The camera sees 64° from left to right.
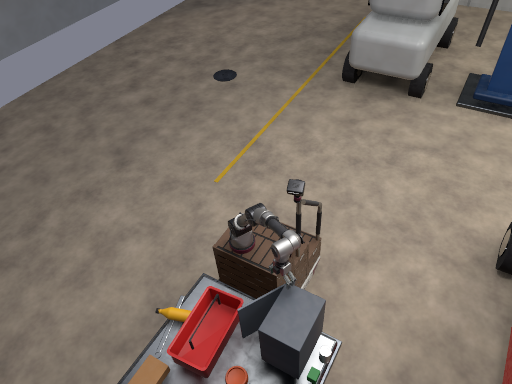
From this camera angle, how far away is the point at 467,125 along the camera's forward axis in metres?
4.924

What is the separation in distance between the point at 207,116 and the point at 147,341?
3088 millimetres

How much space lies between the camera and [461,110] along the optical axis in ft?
16.885

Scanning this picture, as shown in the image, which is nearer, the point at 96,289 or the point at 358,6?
the point at 96,289

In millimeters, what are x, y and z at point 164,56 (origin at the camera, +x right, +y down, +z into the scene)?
(-1508, -2233, 6692)

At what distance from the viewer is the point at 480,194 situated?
13.511 feet

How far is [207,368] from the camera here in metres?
2.060

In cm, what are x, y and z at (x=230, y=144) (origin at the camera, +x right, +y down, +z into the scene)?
(-31.0, -57.8, 493.9)

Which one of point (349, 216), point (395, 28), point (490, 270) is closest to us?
point (490, 270)

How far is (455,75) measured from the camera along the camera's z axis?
5.741 m

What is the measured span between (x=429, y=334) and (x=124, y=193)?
10.678ft

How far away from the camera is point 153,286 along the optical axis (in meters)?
3.581

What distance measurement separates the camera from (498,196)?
160.81 inches

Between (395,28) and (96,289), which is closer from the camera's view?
(96,289)

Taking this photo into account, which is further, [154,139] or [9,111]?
[9,111]

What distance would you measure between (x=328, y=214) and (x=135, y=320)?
2.035m

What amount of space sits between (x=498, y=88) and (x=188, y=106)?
3.991 m

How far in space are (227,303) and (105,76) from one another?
513.8 cm

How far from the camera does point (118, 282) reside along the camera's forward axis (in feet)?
11.917

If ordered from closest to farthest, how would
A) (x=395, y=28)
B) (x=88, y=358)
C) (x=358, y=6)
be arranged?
(x=88, y=358) → (x=395, y=28) → (x=358, y=6)

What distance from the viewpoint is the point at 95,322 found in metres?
3.368

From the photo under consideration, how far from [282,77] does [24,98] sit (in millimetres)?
3827

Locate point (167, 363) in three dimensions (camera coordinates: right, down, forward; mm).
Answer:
(-476, 922, 2183)
